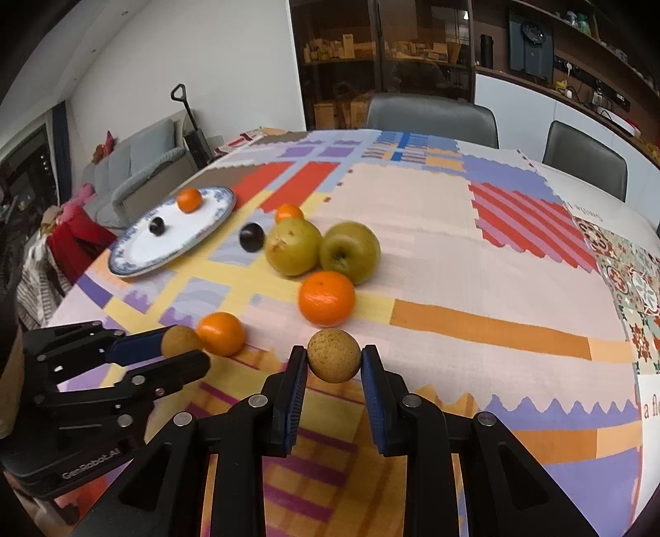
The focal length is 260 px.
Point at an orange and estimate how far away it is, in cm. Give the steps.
Location: (326, 295)
Edges: (298, 299), (355, 299)
Span in the image = 355 − 298 = 57 px
Physical span ≈ 3.8 cm
Distance = focal length × physical span / span in the image = 260 × 3.8 / 57 = 17.3 cm
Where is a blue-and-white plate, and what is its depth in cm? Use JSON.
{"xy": [138, 252], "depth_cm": 28.5}
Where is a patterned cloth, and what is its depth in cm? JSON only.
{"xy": [489, 302], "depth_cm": 18.4}
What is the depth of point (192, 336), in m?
0.135
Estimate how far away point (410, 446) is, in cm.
6.4
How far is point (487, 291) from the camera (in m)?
0.192
